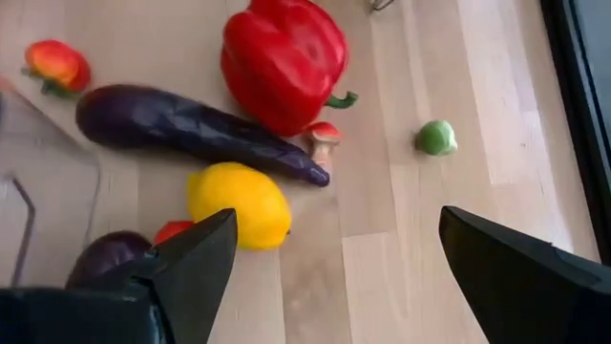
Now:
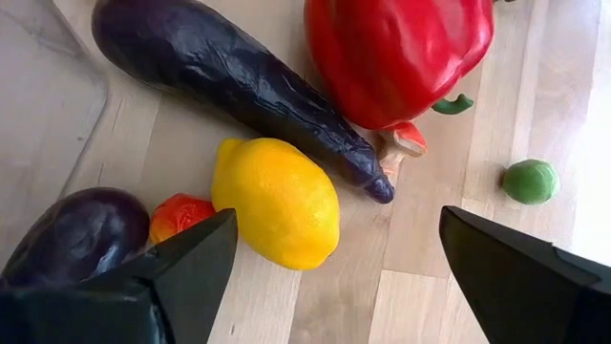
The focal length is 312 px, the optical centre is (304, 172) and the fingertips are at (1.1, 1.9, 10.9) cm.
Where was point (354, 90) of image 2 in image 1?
[268, 112]
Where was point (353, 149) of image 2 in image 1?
[284, 153]
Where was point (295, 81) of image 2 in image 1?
[226, 118]
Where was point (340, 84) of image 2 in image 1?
[258, 111]
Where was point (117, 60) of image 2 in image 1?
[101, 142]
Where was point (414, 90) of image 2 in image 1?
[304, 102]
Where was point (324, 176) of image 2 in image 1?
[266, 178]
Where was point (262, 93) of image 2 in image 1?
[204, 133]
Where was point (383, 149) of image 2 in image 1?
[313, 147]
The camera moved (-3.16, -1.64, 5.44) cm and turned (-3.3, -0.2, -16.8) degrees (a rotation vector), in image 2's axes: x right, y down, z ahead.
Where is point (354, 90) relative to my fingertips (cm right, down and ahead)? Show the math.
Same point in image 1: (268, 112)
Lens distortion: small
Corrected for the turn = (268, 112) rotated by (3.3, 0.2, 16.8) degrees = (290, 86)
Shift in x = 290 − 354 = -64 px
Pixels from centre = 290 − 304 = -14 px
Depth = (focal length × move right − pixels from centre × move ahead) / shift = (312 × (-3.16) − (-14) × 5.44) / (-64) = (-985.92 − (-76.16)) / (-64) = -909.76 / (-64) = 14.2 cm
Right of the camera = (x − centre x) × depth / focal length = (354 − 304) × 14.2 / 312 = 2.3 cm
Down from the camera = (y − centre y) × depth / focal length = (90 − 172) × 14.2 / 312 = -3.7 cm
From the fingertips = (right, down, depth) − fingertips = (2.3, -3.7, 14.2) − (1.1, 1.9, 10.9) = (1.2, -5.6, 3.3) cm
Is that point where the fingertips would close? no
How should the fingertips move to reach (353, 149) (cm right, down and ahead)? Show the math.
Same point in image 1: (284, 153)
Lens distortion: small
Corrected for the turn = (284, 153) rotated by (3.3, 0.2, 16.8) degrees = (294, 130)
Shift in x = 294 − 353 = -59 px
Pixels from centre = 294 − 304 = -10 px
Depth = (focal length × move right − pixels from centre × move ahead) / shift = (312 × (-3.16) − (-10) × 5.44) / (-59) = (-985.92 − (-54.4)) / (-59) = -931.52 / (-59) = 15.8 cm
Right of the camera = (x − centre x) × depth / focal length = (353 − 304) × 15.8 / 312 = 2.5 cm
Down from the camera = (y − centre y) × depth / focal length = (149 − 172) × 15.8 / 312 = -1.2 cm
From the fingertips = (right, down, depth) − fingertips = (2.5, -1.2, 15.8) − (1.1, 1.9, 10.9) = (1.4, -3.1, 4.9) cm
Is that point where the fingertips would close? no
